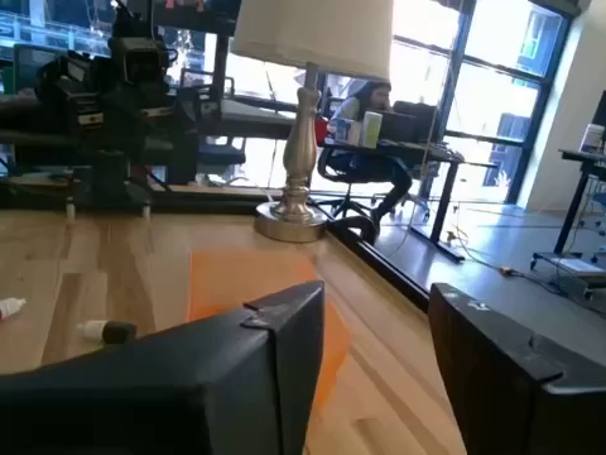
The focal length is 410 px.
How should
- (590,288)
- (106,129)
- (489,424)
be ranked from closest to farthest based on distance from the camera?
1. (489,424)
2. (106,129)
3. (590,288)

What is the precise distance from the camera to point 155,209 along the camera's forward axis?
728 millimetres

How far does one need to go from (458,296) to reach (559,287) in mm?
3352

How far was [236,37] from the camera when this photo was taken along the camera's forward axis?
600 mm

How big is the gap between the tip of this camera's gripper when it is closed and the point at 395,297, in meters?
0.460

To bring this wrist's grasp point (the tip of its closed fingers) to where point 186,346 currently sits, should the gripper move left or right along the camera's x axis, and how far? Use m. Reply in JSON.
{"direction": "left", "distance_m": 0.038}

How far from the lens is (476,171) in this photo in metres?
4.587

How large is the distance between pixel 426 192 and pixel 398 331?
3428 millimetres

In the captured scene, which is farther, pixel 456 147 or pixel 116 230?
pixel 456 147

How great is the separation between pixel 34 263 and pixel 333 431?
403 millimetres

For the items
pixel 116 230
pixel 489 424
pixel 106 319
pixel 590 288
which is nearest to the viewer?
pixel 489 424

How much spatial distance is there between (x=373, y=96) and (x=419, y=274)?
1.274 metres

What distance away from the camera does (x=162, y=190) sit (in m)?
0.812

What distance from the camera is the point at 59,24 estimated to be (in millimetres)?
2972

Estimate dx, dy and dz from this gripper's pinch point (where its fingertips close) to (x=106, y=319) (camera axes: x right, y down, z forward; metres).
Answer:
(-0.213, 0.071, 0.313)

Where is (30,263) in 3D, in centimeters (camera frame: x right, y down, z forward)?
(-31.4, 4.2, 50.6)

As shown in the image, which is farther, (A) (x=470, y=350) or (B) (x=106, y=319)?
(B) (x=106, y=319)

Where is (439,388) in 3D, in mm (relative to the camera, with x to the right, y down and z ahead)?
(132, 155, 380)

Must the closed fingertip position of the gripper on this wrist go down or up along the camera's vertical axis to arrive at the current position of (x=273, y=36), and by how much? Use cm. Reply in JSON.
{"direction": "up", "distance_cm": 26.4}

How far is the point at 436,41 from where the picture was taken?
3.856 m

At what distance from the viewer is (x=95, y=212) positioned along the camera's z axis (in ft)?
2.236

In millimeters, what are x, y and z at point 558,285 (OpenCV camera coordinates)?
(1916, 431, 2883)

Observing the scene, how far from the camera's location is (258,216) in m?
0.734

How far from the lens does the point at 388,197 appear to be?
337.2 cm

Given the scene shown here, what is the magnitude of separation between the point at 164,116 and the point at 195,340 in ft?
1.767

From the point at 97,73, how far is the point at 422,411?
0.595 metres

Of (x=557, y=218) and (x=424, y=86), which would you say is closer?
(x=424, y=86)
